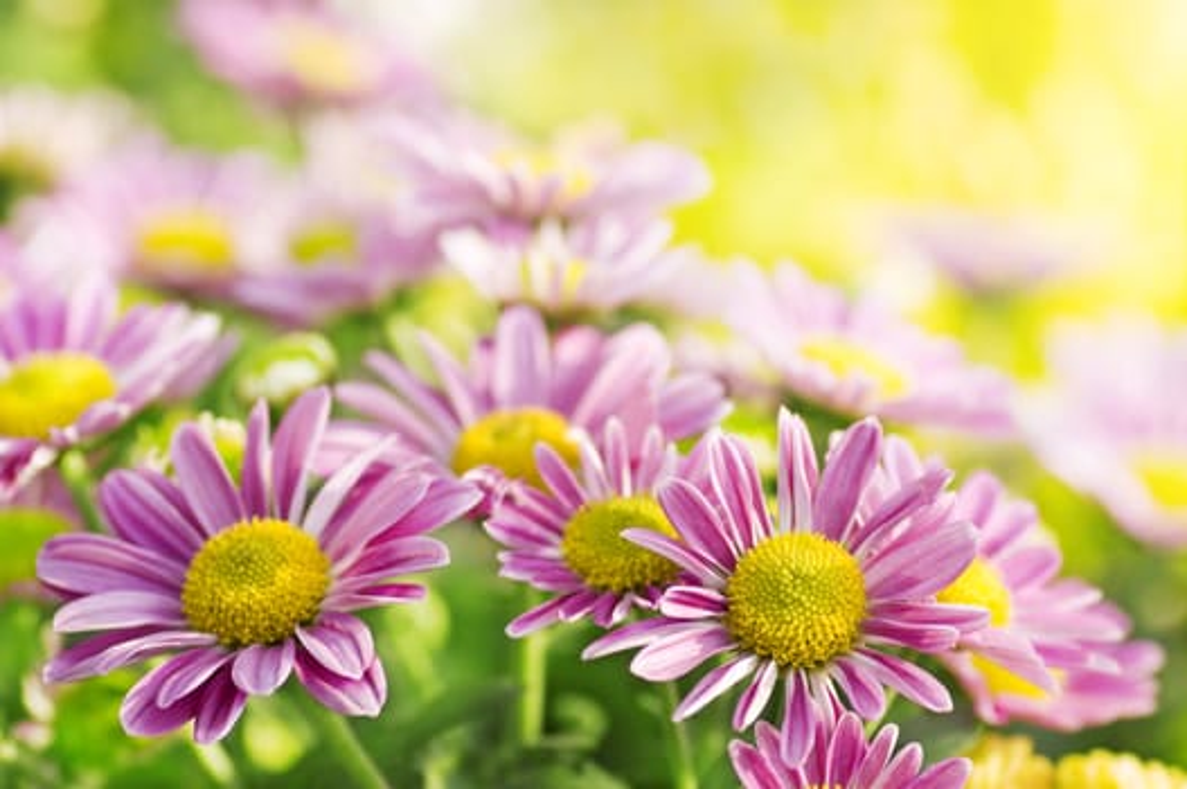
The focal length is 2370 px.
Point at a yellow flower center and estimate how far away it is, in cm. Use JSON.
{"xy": [255, 582], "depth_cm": 26.6}
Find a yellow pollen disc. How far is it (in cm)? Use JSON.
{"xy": [796, 600], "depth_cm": 25.5}
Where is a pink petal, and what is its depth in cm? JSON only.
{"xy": [298, 451], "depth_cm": 28.0}
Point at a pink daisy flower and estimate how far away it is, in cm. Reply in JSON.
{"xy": [246, 575], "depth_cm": 26.7}
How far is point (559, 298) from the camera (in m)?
0.330
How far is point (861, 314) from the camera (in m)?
0.356
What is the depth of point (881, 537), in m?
0.259
